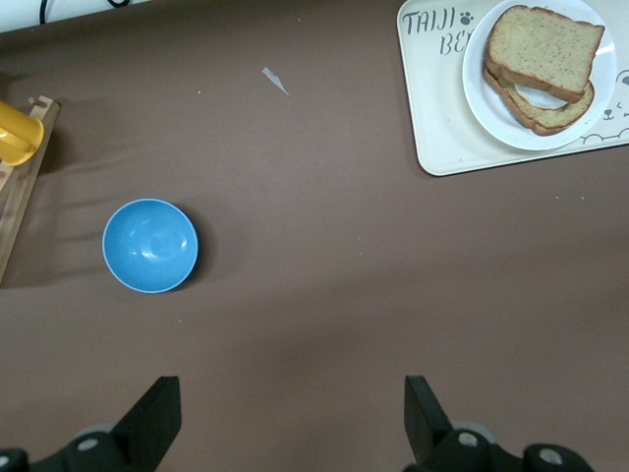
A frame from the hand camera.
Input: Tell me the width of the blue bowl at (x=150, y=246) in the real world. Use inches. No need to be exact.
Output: 5 in.
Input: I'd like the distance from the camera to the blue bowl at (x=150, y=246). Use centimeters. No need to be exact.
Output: 58 cm.
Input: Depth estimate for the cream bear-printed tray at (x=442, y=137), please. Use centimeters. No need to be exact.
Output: 58 cm.
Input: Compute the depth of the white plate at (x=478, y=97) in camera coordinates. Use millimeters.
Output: 565 mm.
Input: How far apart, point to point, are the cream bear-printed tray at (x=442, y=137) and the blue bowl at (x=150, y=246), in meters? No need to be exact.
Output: 0.48 m.
